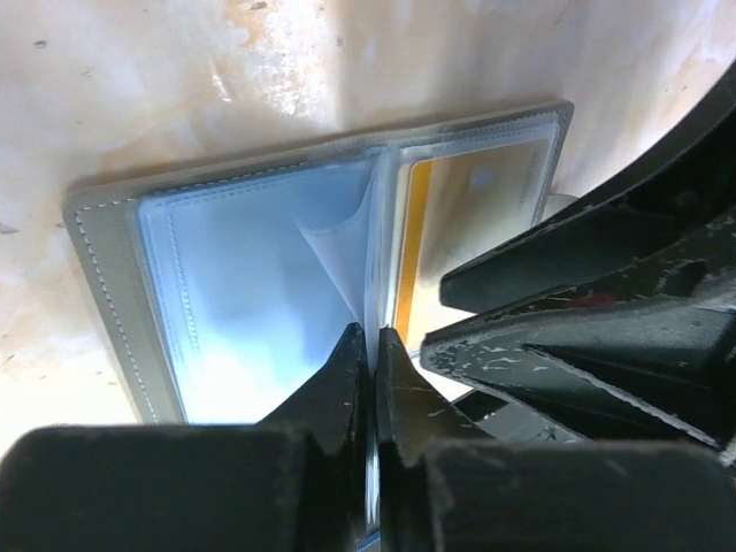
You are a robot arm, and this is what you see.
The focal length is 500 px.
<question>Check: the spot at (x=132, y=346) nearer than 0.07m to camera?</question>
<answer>no</answer>
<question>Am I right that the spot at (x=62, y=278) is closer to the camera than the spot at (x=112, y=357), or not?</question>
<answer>yes</answer>
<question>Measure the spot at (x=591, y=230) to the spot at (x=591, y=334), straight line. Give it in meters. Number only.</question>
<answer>0.03</answer>
